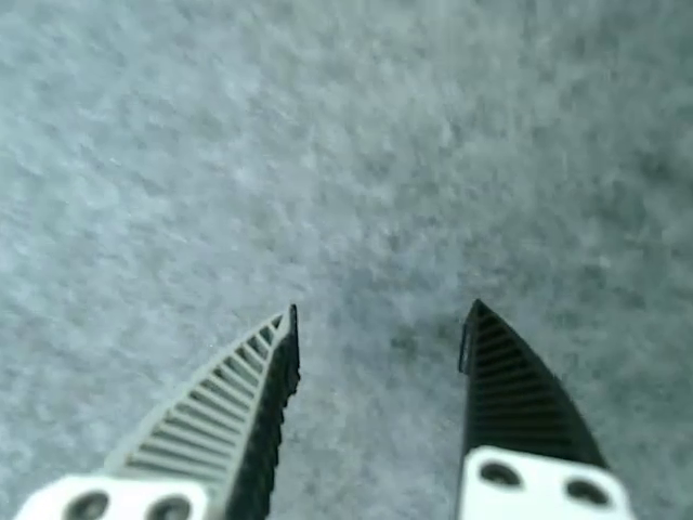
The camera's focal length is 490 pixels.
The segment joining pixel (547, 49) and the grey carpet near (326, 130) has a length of 5.4 centimetres.
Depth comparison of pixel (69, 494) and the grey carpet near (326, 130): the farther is the grey carpet near (326, 130).
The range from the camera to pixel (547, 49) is 11.3 centimetres.
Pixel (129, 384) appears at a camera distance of 13.5 centimetres.
